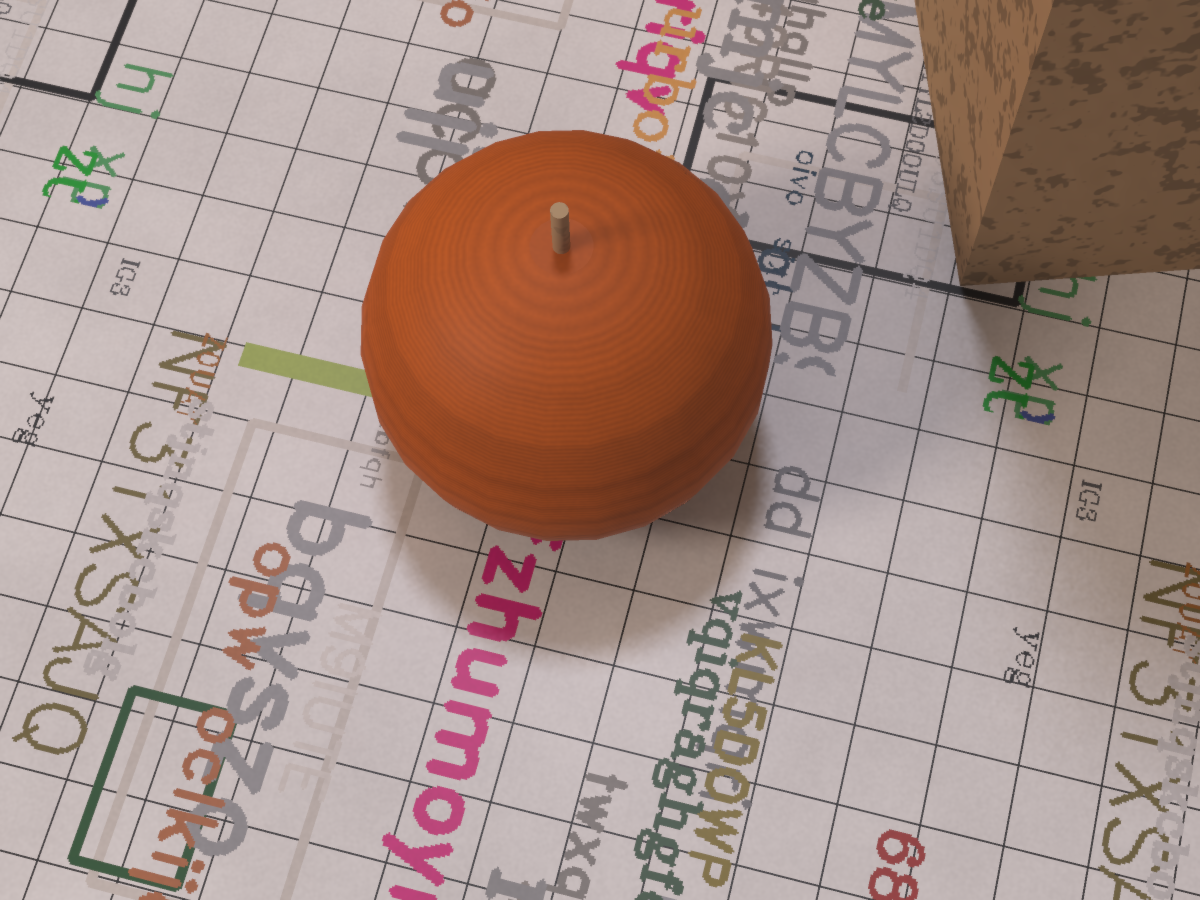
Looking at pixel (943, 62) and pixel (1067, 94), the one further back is pixel (943, 62).
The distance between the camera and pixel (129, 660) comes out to 0.324m.
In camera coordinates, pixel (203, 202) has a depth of 0.356m.
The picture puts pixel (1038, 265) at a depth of 0.343m.
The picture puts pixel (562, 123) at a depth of 0.361m.
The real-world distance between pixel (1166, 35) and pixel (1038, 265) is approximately 0.067m.
